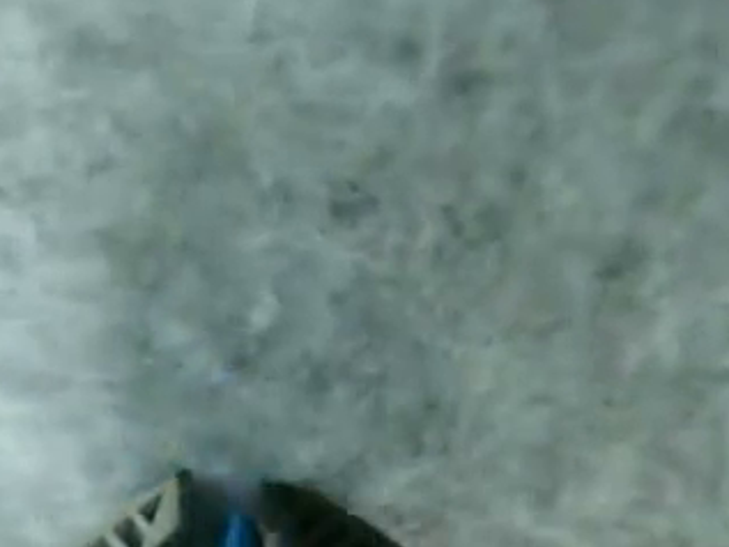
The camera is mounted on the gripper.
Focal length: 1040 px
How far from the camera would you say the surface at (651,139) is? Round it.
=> 11 cm
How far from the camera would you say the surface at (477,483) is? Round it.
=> 12 cm
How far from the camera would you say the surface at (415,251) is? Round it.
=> 11 cm
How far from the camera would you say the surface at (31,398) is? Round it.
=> 12 cm
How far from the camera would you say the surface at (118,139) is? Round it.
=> 11 cm
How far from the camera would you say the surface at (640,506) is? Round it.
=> 13 cm
